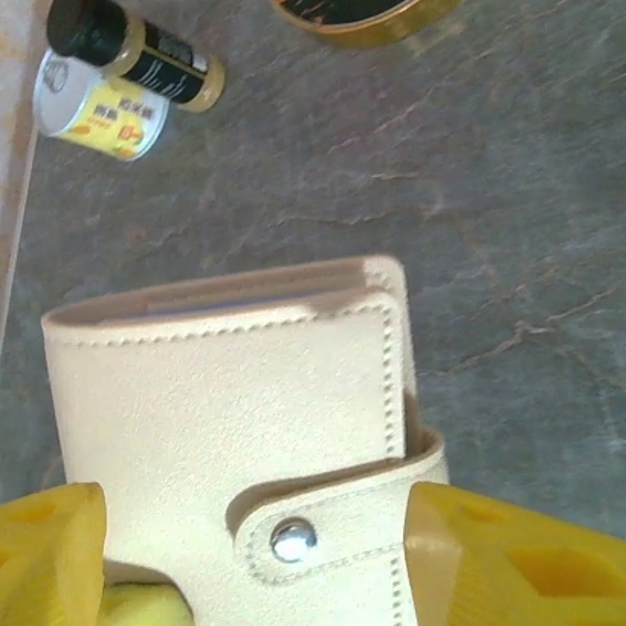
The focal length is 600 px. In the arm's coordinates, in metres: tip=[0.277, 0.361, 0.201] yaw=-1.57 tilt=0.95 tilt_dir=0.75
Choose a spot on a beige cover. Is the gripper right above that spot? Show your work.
Beige cover: at (223, 422)
Spot straight below the gripper: (399, 482)
Offset right in the picture ≈ -0.023 m
Offset up in the picture ≈ 0.013 m
Picture right, in the arm's axes = (cos(yaw), sin(yaw)) = (cos(-1.57), sin(-1.57)) = (0.001, -1.000)
Picture up, in the arm's axes = (-sin(yaw), cos(yaw)) = (1.000, 0.001)
Move = offset right × picture right + offset up × picture up = -0.023 × (0.001, -1.000) + 0.013 × (1.000, 0.001) = (0.013, 0.023) m
Target = tip + move = (0.277, 0.361) + (0.013, 0.023) = (0.290, 0.384) m
Distance to move = √(0.013² + 0.023²) = 0.026 m
Lined up (within 0.02 m)? 0.026 ≥ 0.02, so no
